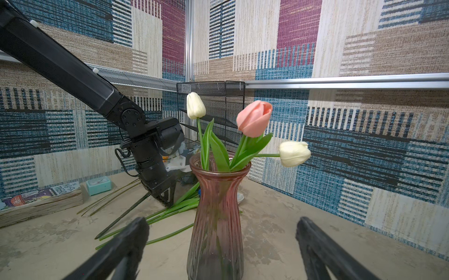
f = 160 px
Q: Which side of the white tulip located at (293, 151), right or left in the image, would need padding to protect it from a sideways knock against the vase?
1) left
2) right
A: 1
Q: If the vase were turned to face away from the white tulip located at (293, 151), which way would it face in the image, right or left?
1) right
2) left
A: 2
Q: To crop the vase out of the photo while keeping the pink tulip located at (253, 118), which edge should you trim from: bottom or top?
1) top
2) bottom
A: 2
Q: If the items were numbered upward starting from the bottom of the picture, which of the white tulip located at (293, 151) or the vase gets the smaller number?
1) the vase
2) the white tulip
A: 1
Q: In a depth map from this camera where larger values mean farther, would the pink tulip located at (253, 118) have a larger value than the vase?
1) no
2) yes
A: 1
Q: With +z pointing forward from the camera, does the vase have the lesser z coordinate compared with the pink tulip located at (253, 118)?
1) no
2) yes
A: 1
